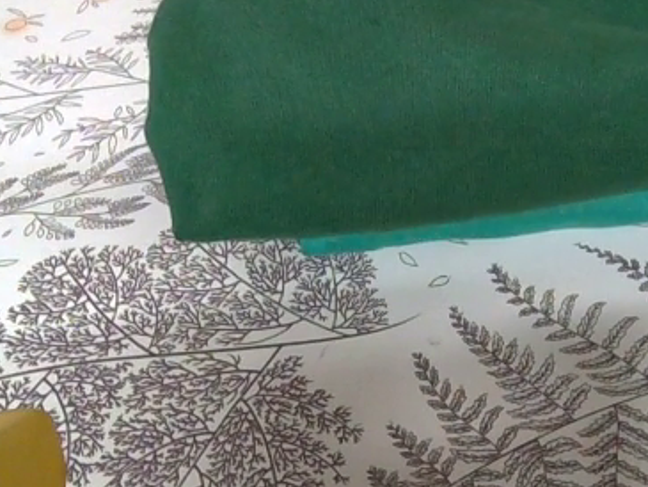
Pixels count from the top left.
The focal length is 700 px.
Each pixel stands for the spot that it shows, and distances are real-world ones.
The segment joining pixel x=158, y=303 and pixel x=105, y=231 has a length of 34 millimeters.
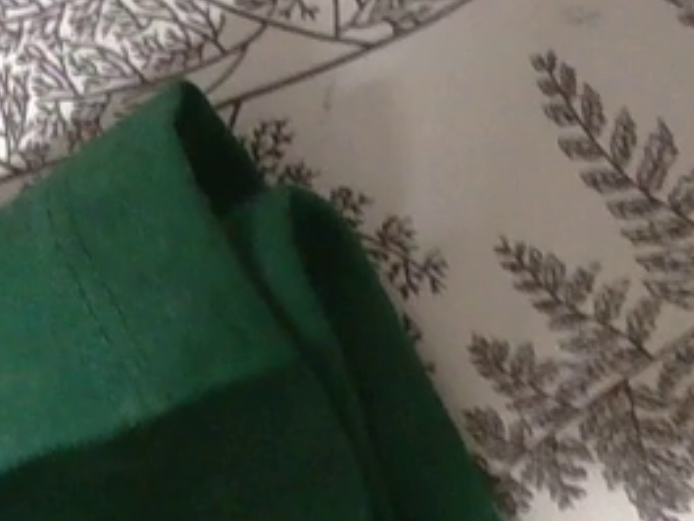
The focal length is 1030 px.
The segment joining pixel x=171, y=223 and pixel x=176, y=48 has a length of 28 millimeters.
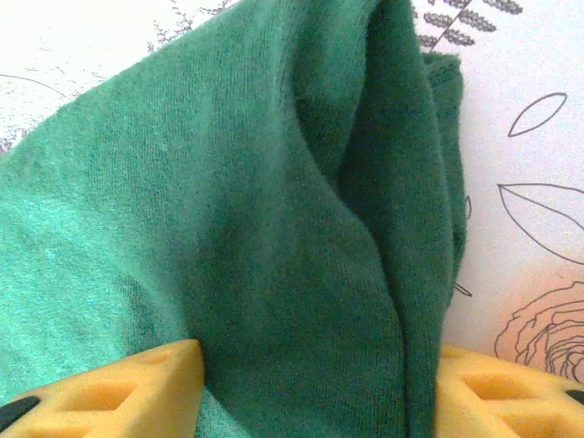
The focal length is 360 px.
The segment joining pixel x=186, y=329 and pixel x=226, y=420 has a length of 26 millimeters.
